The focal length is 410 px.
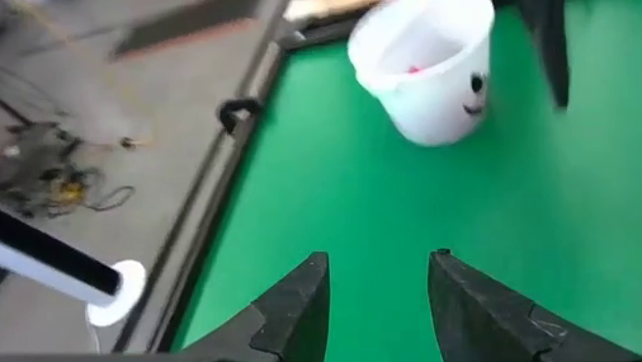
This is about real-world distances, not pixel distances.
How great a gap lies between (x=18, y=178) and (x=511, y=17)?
320.4 centimetres

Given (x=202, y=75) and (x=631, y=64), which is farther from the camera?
(x=202, y=75)

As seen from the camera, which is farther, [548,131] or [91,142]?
[91,142]

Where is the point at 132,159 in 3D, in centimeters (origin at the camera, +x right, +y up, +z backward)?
(-110.2, 12.4, -246.9)

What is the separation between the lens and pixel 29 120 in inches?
122.81

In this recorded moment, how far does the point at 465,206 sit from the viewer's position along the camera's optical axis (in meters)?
0.40

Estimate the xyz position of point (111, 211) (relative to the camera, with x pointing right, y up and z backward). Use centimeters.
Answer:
(-113.0, -16.6, -226.2)

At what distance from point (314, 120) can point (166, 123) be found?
7.141ft

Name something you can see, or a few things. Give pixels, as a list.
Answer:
- white bucket [429,59]

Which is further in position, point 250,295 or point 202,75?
point 202,75

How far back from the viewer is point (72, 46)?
4.09m

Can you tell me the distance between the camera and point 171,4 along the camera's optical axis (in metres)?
3.67

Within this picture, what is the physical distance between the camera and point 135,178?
234.6cm

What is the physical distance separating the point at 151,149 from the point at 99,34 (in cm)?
219.8

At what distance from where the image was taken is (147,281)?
182.8cm

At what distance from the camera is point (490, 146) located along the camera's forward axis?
1.411 ft

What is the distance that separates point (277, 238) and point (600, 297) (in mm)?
324

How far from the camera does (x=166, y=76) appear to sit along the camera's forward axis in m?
2.90
